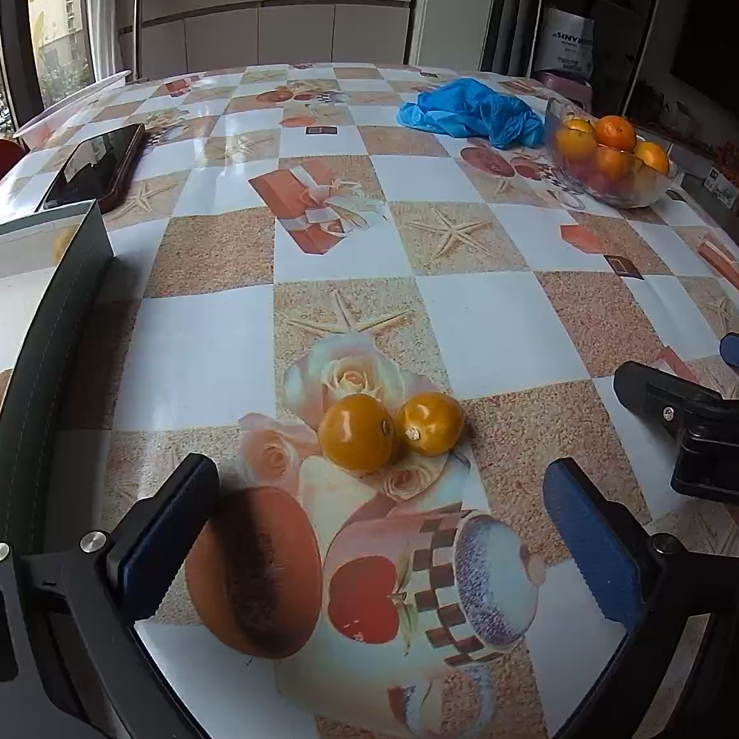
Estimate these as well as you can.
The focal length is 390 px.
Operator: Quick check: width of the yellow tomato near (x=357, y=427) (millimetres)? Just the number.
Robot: 22
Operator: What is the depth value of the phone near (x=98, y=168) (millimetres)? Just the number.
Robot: 224
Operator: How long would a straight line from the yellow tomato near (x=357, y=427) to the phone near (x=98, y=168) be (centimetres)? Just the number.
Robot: 29.3
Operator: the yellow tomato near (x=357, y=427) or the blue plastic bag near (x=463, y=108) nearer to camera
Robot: yellow tomato
